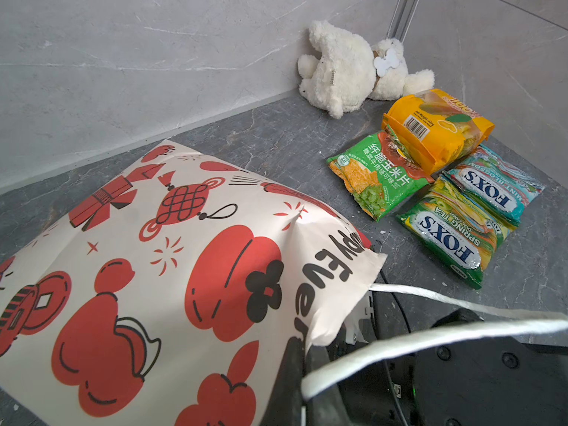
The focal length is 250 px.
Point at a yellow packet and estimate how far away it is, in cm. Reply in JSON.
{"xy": [440, 130], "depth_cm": 42.4}
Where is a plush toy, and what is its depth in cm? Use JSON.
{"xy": [356, 71], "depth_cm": 46.3}
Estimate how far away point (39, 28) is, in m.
0.287
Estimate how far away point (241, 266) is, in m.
0.139
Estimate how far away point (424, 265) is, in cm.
36.1
